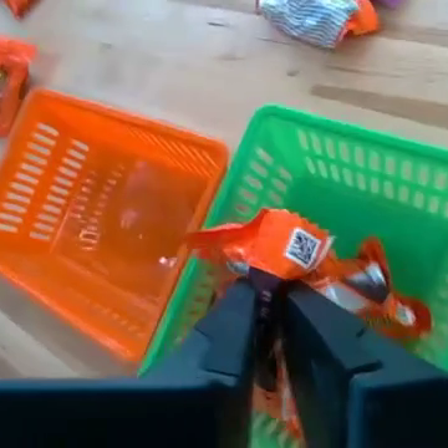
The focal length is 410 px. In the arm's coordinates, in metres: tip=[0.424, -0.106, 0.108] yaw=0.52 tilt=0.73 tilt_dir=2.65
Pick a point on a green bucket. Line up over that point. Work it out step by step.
Green bucket: pixel (377, 184)
Spot straight below the gripper: (350, 310)
Offset right in the picture ≈ 0.020 m
Offset up in the picture ≈ 0.060 m
Picture right, in the arm's axes = (cos(yaw), sin(yaw)) = (cos(0.52), sin(0.52)) = (0.868, 0.497)
Picture up, in the arm's axes = (-sin(yaw), cos(yaw)) = (-0.497, 0.868)
Move = offset right · picture right + offset up · picture up = 0.020 · (0.868, 0.497) + 0.060 · (-0.497, 0.868) = (-0.012, 0.062) m
New position = tip + move = (0.424, -0.106) + (-0.012, 0.062) = (0.412, -0.044) m
Distance to move = √((-0.012)² + 0.062²) = 0.063 m
Lined up before moving (within 0.02 m)? 0.063 ≥ 0.02, so no
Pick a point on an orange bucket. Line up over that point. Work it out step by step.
Orange bucket: pixel (106, 181)
Spot straight below the gripper: (350, 310)
Offset right in the picture ≈ -0.162 m
Offset up in the picture ≈ 0.091 m
Picture right, in the arm's axes = (cos(yaw), sin(yaw)) = (cos(0.52), sin(0.52)) = (0.868, 0.497)
Picture up, in the arm's axes = (-sin(yaw), cos(yaw)) = (-0.497, 0.868)
Move = offset right · picture right + offset up · picture up = -0.162 · (0.868, 0.497) + 0.091 · (-0.497, 0.868) = (-0.186, -0.002) m
New position = tip + move = (0.424, -0.106) + (-0.186, -0.002) = (0.238, -0.108) m
Distance to move = √((-0.186)² + (-0.002)²) = 0.186 m
Lined up before moving (within 0.02 m)? 0.186 ≥ 0.02, so no
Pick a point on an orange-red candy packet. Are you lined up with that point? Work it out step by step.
Orange-red candy packet: pixel (11, 54)
Spot straight below the gripper: (350, 310)
Offset right in the picture ≈ -0.263 m
Offset up in the picture ≈ 0.214 m
Picture right, in the arm's axes = (cos(yaw), sin(yaw)) = (cos(0.52), sin(0.52)) = (0.868, 0.497)
Picture up, in the arm's axes = (-sin(yaw), cos(yaw)) = (-0.497, 0.868)
Move = offset right · picture right + offset up · picture up = -0.263 · (0.868, 0.497) + 0.214 · (-0.497, 0.868) = (-0.335, 0.055) m
New position = tip + move = (0.424, -0.106) + (-0.335, 0.055) = (0.089, -0.051) m
Distance to move = √((-0.335)² + 0.055²) = 0.339 m
Lined up (within 0.02 m)? 0.339 ≥ 0.02, so no
